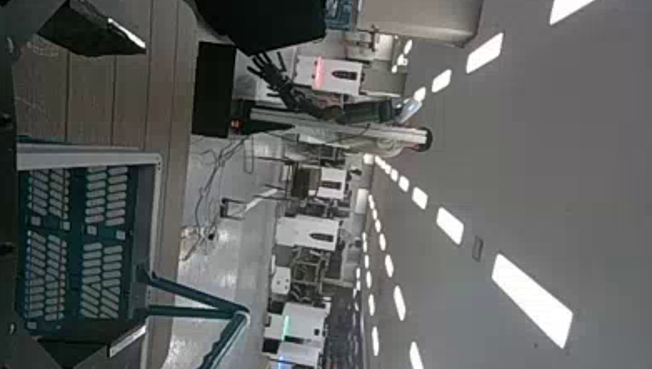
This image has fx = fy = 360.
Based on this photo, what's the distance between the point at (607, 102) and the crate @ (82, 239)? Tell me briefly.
Roughly 9.6 feet.
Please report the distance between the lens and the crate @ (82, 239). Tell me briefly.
It's roughly 1.2 feet from the lens.
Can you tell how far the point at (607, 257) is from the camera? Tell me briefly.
I'd estimate 7.0 feet.
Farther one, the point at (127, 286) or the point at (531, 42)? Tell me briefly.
That would be the point at (531, 42).
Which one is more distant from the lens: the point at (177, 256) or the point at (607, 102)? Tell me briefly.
The point at (607, 102) is further away.
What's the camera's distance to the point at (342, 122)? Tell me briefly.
Somewhere near 7.2 feet.
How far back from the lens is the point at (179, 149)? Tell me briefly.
Around 2.4 feet.
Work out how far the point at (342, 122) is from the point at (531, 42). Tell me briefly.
~8.0 feet
